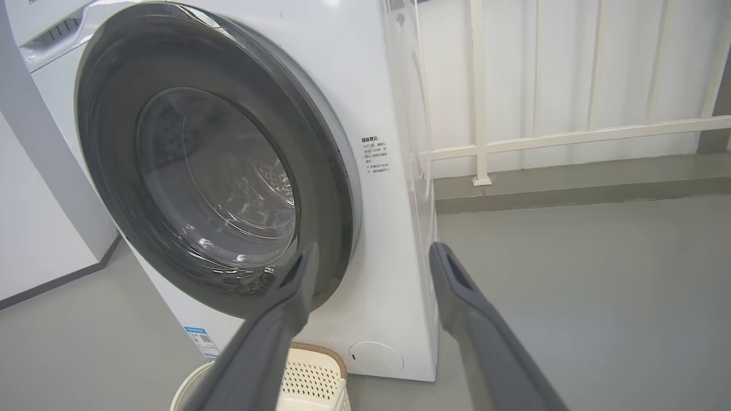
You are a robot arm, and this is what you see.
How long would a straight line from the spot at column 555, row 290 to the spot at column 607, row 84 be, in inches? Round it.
26 inches
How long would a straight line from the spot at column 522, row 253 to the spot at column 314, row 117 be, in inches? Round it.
27 inches
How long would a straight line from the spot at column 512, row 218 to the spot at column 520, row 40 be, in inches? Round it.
21 inches
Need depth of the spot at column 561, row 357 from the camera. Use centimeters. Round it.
50 centimeters
